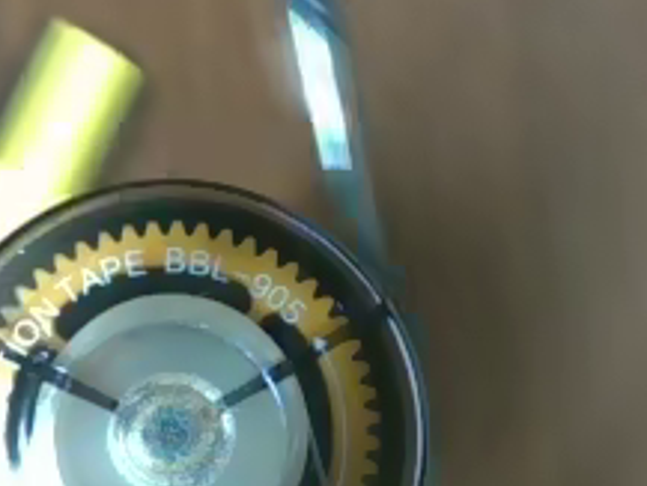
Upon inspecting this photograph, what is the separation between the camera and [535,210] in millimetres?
276

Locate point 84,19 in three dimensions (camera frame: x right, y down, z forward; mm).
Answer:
(-56, -52, 221)

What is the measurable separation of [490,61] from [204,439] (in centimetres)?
20.8

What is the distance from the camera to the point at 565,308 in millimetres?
279

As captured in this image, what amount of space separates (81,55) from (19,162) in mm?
27

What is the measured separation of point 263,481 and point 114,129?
0.154 metres

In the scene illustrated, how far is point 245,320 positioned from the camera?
8.5 cm

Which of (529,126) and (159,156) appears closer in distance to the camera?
(159,156)

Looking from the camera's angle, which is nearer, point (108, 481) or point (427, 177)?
point (108, 481)

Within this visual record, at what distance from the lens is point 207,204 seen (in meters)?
0.089

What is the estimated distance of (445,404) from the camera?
0.856 feet

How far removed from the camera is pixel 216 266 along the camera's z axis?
86mm

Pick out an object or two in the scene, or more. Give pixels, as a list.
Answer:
- clear round tape dispenser (168,427)

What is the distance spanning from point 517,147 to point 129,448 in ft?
0.688

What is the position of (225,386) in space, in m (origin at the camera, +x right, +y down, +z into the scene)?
(-0.009, 0.012, 0.082)

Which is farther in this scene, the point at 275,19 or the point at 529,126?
the point at 529,126

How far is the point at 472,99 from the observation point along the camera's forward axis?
0.878 ft

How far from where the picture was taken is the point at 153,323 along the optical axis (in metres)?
0.084
